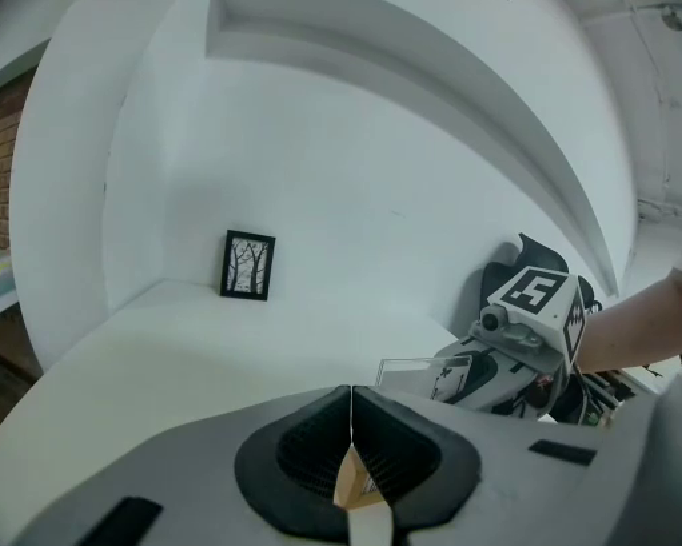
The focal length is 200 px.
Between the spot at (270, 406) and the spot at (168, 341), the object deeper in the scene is the spot at (168, 341).
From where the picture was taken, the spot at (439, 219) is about 555 mm away.
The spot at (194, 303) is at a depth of 362 mm.
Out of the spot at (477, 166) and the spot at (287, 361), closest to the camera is the spot at (287, 361).
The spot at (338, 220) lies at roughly 490 mm from the camera.
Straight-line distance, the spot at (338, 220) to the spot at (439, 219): 307 mm.
